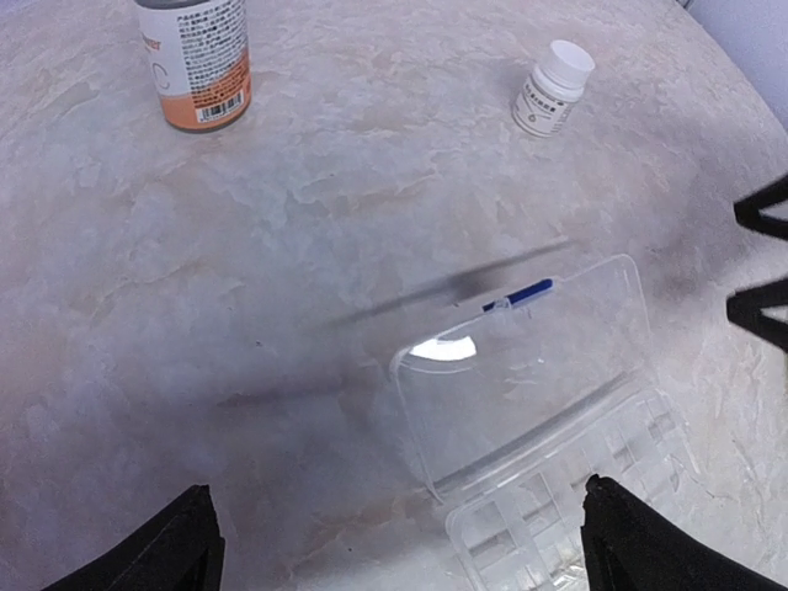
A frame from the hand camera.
Does the bottle at 554,86 lie left or right of the jaws?
A) left
B) right
B
camera image wise should i go up or down to be aiming at the bottle at 554,86
A) down
B) up
B
Project the fingertip-to-lid at 568,62 vector onto the approach axis: how long is it?
A) 17.8 centimeters
B) 7.7 centimeters
C) 11.7 centimeters
A
Given the gripper's current pointing direction, how far ahead of the fingertips is the bottle at 554,86?
A) 10.6 centimeters
B) 18.7 centimeters
B
how far left-right is the lid at 568,62 relative to the hand
A) left: 9.6 centimeters
B) right: 9.6 centimeters
B
